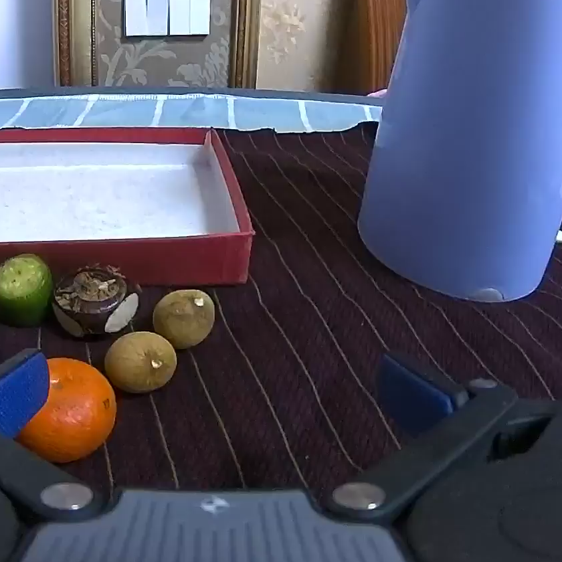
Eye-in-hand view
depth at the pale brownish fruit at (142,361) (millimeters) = 204
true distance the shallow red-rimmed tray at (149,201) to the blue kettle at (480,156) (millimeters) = 235
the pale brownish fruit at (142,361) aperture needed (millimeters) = 31
